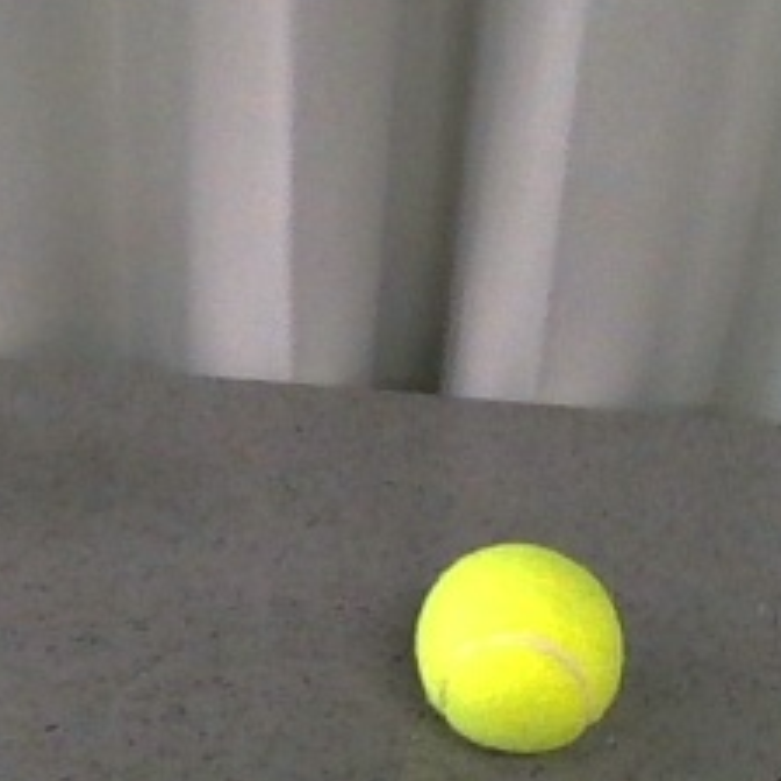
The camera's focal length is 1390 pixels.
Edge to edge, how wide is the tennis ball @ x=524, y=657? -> 67 mm
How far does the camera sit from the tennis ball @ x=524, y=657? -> 441 mm
